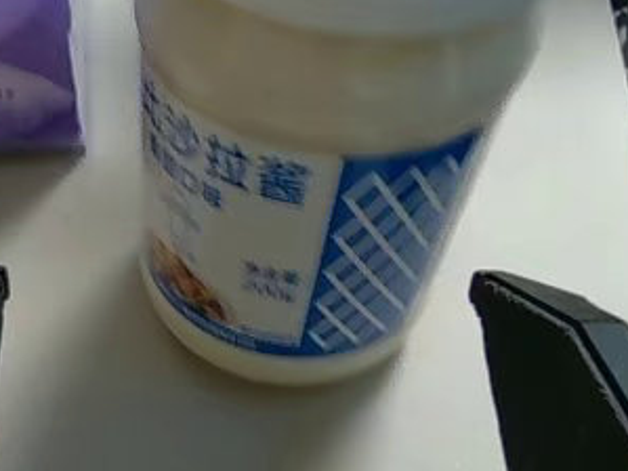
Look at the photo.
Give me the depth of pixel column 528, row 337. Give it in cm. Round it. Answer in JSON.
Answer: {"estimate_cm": 10}
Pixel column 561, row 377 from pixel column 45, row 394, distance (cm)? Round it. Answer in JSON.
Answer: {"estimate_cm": 9}
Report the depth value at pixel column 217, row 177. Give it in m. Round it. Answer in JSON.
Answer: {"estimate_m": 0.12}
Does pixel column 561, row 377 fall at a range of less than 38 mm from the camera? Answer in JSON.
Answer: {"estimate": false}
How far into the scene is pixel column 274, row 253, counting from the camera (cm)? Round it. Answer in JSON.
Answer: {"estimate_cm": 12}
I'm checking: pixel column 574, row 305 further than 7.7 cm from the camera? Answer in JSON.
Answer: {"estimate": true}
